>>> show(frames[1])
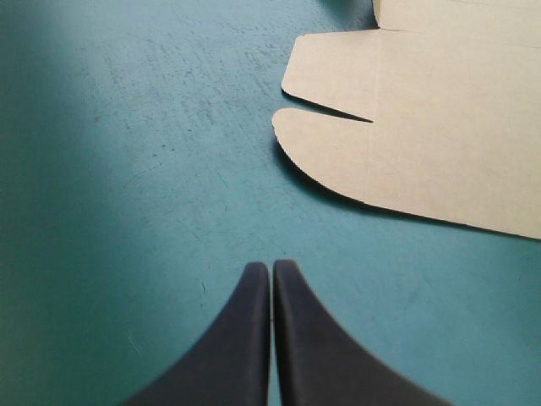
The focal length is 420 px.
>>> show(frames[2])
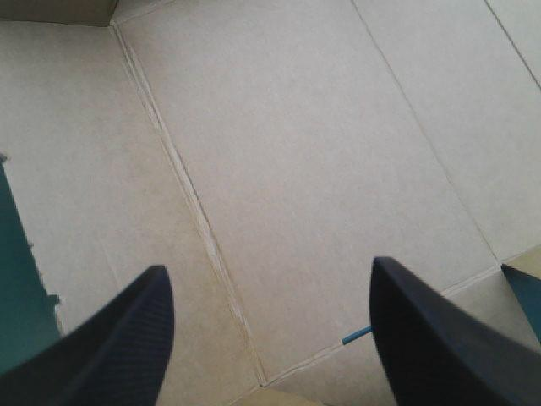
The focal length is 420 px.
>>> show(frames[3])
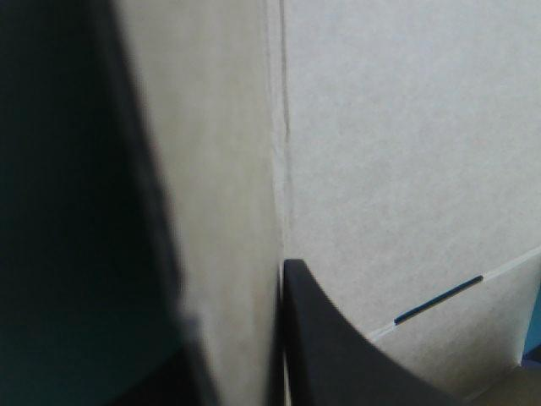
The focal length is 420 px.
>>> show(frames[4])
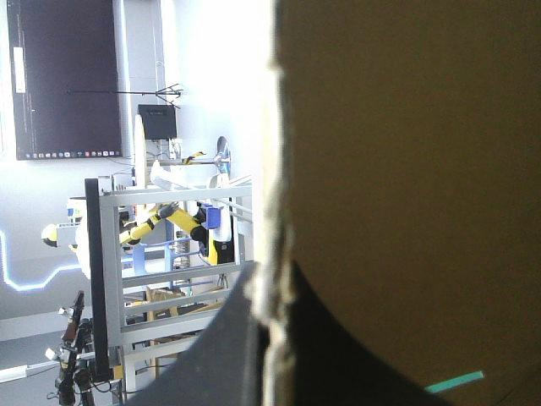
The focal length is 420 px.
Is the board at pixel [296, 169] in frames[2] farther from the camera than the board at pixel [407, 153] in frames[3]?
yes
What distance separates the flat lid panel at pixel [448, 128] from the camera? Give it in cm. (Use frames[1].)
40.4
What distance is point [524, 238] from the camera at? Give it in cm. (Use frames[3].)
22.4
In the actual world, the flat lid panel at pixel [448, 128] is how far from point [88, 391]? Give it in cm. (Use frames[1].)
36.5
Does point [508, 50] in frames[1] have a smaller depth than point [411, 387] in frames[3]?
no
